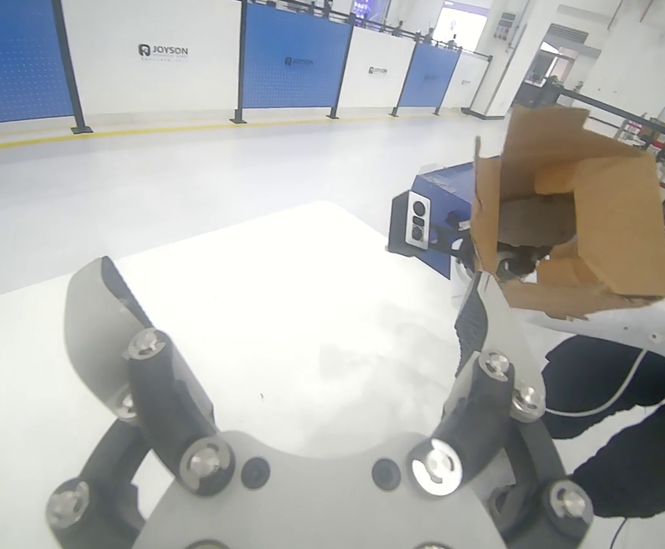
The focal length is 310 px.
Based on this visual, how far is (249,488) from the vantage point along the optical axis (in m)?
0.05

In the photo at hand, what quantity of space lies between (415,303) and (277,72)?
347.6 cm

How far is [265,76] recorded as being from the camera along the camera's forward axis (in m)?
3.14

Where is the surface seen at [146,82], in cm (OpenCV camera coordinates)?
(-164.6, -169.0, 251.4)

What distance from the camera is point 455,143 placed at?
4308 millimetres

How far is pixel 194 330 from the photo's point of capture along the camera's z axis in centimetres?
49.9

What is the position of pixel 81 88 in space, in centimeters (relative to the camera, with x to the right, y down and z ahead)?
(-202.6, -149.7, 223.9)

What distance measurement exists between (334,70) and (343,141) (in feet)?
3.17

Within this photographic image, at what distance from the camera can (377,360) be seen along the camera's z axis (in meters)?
0.53

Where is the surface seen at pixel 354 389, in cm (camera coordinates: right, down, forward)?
(3.3, 17.7, 48.0)

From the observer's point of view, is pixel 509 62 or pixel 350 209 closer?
pixel 350 209

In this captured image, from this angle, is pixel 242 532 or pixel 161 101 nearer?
pixel 242 532

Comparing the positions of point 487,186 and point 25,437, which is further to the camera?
point 25,437

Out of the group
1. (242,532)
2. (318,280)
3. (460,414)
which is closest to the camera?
(242,532)

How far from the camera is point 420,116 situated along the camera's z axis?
16.896 feet

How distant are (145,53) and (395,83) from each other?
129.68 inches

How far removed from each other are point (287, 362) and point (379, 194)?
233.8 cm

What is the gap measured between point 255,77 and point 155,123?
3.717 feet

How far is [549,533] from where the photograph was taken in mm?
65

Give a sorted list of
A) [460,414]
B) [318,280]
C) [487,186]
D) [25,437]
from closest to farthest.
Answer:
[460,414]
[487,186]
[25,437]
[318,280]

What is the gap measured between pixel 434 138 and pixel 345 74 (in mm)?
1538

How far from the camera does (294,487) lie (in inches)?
2.15

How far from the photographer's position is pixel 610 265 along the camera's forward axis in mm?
152
